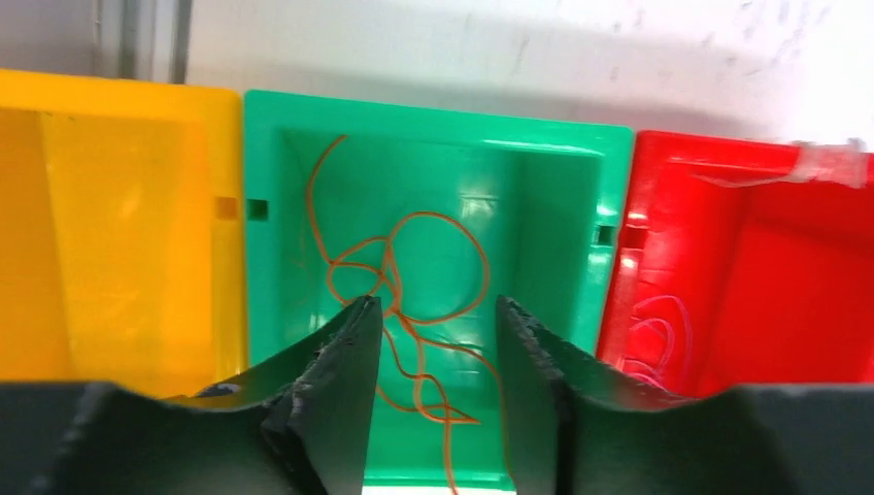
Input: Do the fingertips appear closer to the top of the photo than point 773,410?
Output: Yes.
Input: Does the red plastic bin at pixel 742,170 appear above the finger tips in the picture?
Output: Yes.
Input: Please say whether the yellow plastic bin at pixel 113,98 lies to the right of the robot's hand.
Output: no
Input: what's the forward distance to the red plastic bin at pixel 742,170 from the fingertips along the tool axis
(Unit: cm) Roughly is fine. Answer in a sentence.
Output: In the pointing direction, the distance still to close between the jaws and the red plastic bin at pixel 742,170 is 3 centimetres.
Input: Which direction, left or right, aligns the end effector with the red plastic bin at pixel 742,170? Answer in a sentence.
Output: To center on the red plastic bin at pixel 742,170, the arm must translate right.
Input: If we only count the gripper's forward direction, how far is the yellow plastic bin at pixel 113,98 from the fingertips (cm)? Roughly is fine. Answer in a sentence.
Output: The forward distance from the fingertips along the tool axis to the yellow plastic bin at pixel 113,98 is 3 centimetres.
